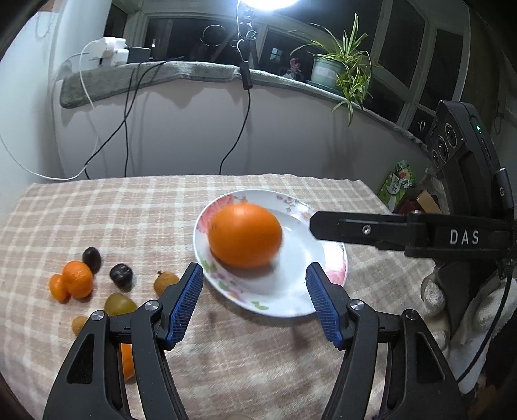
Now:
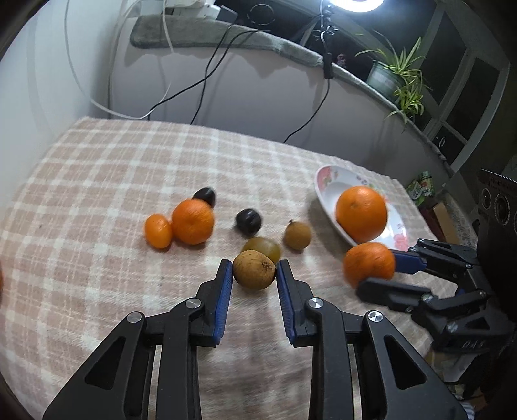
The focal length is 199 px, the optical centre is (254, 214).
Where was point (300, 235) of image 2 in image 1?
[161, 288]
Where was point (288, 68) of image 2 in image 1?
[205, 90]
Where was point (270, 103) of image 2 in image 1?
[197, 132]
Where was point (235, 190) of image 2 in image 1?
[124, 243]
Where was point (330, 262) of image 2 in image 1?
[212, 313]
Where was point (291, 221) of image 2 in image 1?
[159, 273]
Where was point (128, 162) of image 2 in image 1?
[52, 228]
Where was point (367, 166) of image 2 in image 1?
[330, 172]
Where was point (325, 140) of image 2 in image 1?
[270, 155]
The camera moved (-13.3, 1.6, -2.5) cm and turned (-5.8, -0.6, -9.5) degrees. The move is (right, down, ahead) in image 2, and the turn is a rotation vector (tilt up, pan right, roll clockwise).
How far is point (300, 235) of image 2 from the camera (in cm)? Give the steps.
Same point in image 1: (161, 288)
Lens distortion: too large to triangulate
Depth by eye ≈ 18.6 cm
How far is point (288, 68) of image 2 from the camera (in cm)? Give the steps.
Same point in image 1: (205, 90)
Lens distortion: too large to triangulate
Depth by eye ≈ 36.1 cm
